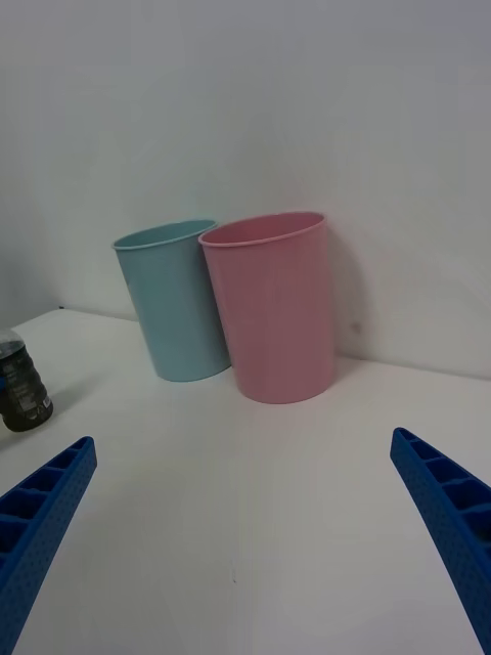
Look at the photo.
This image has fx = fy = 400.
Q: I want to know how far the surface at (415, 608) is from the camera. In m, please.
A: 0.280
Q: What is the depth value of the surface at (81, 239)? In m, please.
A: 0.900
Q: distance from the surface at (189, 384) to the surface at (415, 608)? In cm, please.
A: 42.2
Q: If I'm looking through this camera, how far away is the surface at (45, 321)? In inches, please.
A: 39.6
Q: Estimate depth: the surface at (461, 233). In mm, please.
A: 452
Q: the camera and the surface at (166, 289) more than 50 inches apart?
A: No
